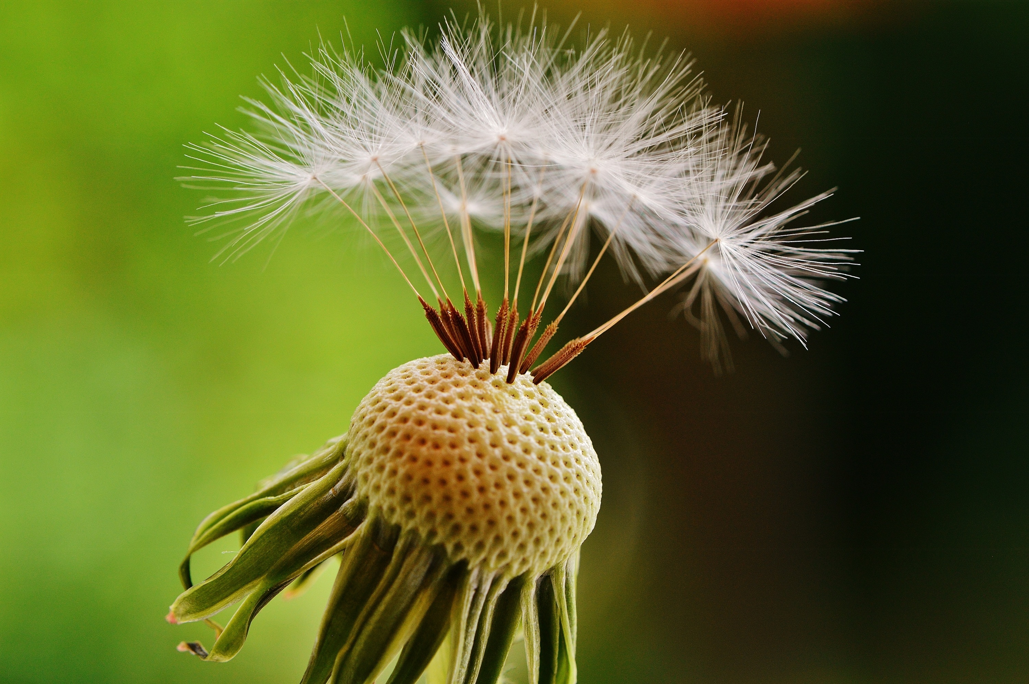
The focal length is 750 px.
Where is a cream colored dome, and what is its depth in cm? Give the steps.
Position in the image: (476, 463)
Edges: (359, 405), (594, 520)
Size in the image = √((594 − 359)² + (520 − 405)²) = 262 px
Physical size ≈ 1.1 cm
Depth = focal length × physical size / size in the image = 750 × 1.1 / 262 = 3.1 cm
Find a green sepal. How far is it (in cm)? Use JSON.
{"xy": [279, 547], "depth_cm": 3.2}
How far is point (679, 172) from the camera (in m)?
0.04
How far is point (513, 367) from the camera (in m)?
0.04
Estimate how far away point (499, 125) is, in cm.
4.1
